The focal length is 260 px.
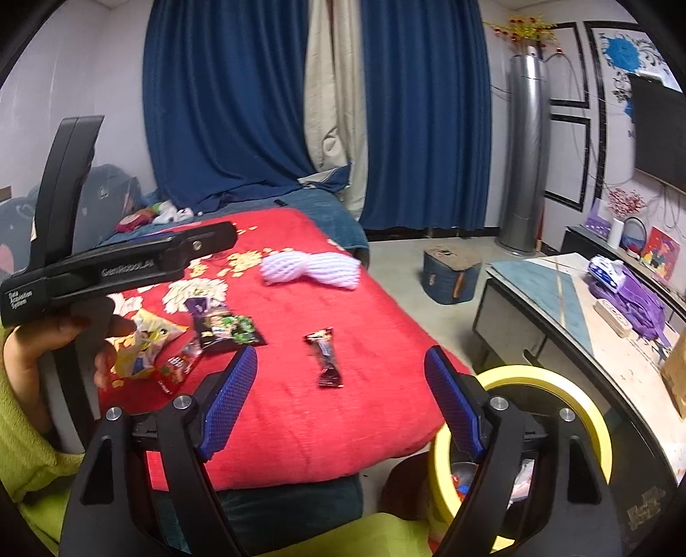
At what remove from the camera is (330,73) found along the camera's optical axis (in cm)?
133.8

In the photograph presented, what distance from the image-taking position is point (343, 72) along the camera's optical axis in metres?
1.353

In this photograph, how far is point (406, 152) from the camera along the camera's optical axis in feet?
5.700

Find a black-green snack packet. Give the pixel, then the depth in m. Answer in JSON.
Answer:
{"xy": [227, 331], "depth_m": 0.264}

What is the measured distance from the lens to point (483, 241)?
6.945ft

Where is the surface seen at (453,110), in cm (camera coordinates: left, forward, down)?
(-87.8, 159.4, -133.6)

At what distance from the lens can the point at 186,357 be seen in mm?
226

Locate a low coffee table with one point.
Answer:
(570,317)

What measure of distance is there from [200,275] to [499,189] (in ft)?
8.098

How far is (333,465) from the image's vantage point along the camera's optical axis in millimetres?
183

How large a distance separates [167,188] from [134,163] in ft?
1.665

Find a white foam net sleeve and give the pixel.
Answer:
[310, 270]

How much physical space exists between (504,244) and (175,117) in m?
2.795

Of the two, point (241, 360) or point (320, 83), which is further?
point (320, 83)

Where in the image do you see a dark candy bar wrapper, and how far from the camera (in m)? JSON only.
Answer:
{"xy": [326, 357], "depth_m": 0.238}

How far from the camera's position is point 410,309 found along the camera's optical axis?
4.304ft

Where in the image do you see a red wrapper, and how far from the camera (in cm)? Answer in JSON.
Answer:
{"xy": [178, 367], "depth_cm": 21.1}

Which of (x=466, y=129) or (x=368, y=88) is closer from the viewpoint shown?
(x=368, y=88)

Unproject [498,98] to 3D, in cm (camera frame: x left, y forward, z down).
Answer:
(-138.9, 157.9, -161.2)

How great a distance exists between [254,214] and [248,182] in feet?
3.465

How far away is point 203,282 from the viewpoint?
15.67 inches

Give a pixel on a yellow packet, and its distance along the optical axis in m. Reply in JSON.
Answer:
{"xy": [143, 347], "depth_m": 0.222}

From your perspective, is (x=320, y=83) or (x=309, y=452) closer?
(x=309, y=452)
